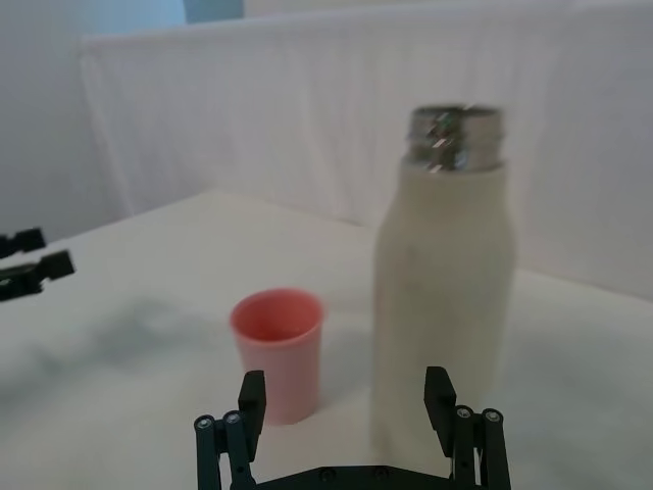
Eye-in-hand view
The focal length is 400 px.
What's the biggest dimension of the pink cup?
0.098 m
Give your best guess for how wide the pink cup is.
0.054 m
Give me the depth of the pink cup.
0.317 m
